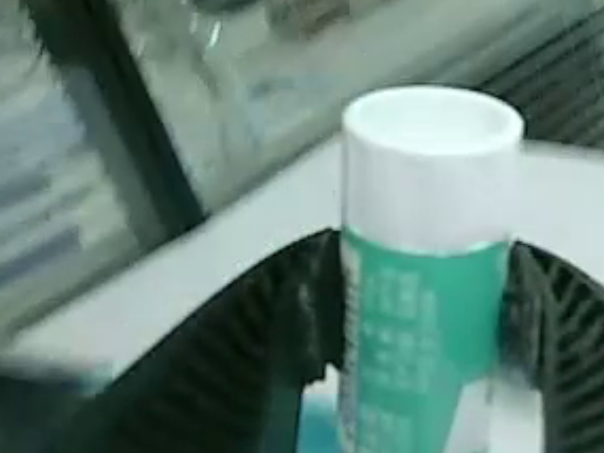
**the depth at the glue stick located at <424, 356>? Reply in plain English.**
In camera coordinates, the glue stick located at <424, 356> has a depth of 13 centimeters.

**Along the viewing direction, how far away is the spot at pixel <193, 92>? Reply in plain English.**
The distance between the lens and the spot at pixel <193, 92> is 73 centimeters.

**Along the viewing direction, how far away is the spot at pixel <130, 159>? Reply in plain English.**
Judging by eye, the spot at pixel <130, 159> is 71 centimeters from the camera.

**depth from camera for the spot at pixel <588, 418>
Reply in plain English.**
The distance between the lens and the spot at pixel <588, 418> is 10 centimeters.

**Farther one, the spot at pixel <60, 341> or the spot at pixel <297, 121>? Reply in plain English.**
Comparing how far the spot at pixel <60, 341> and the spot at pixel <297, 121> are from the camera, the farther is the spot at pixel <297, 121>.

